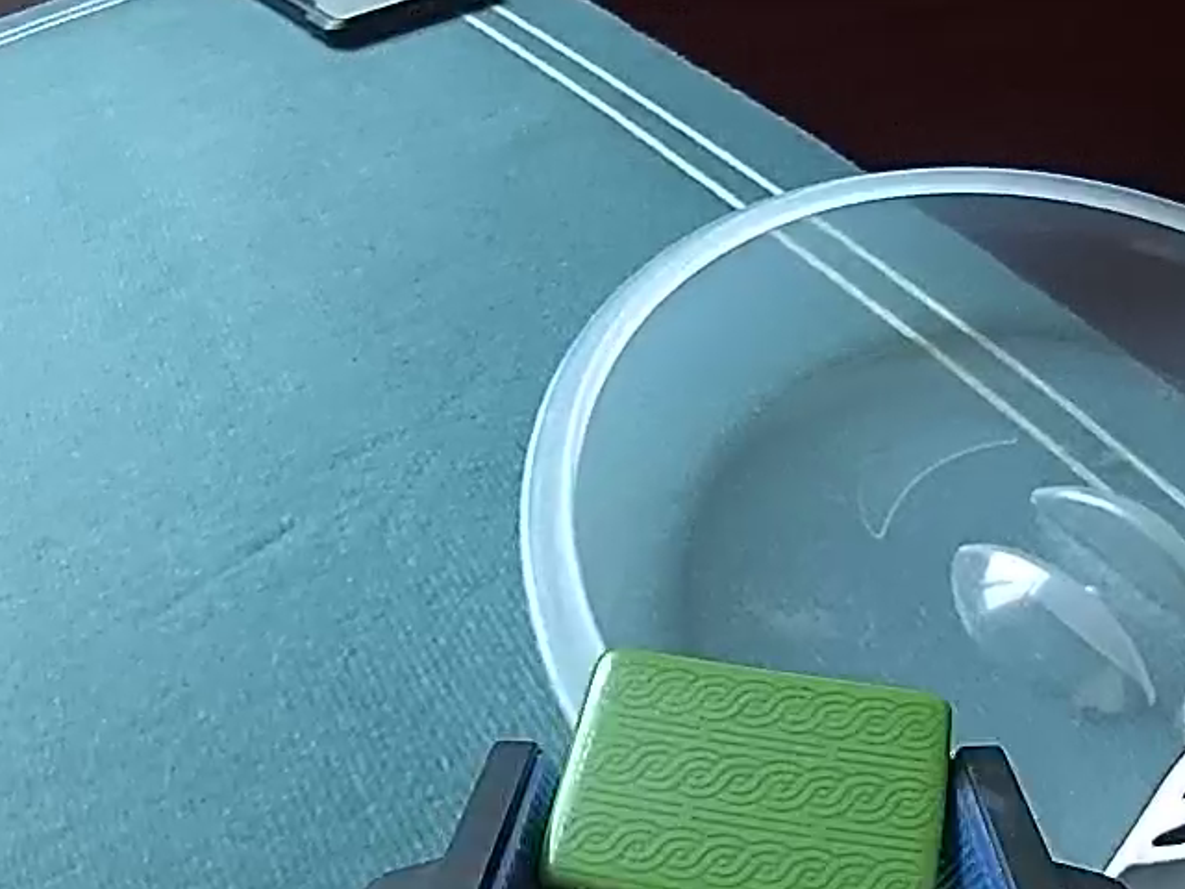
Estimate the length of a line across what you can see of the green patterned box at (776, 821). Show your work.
Real size ≈ 3.7 cm
Opposite edges: (560, 789), (939, 846)
Size in the image = sqrt((939 - 560)^2 + (846 - 789)^2) = 383 px
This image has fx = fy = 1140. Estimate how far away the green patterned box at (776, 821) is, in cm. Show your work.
Distance from the camera = focal length * real size / size in the image = 1140 * 3.7 / 383 = 11.0 cm
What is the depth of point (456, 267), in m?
0.29
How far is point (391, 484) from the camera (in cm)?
23.8
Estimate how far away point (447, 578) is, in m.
0.22
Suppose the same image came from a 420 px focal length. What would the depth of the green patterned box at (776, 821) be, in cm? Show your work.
Distance from the camera = focal length * real size / size in the image = 420 * 3.7 / 383 = 4.1 cm
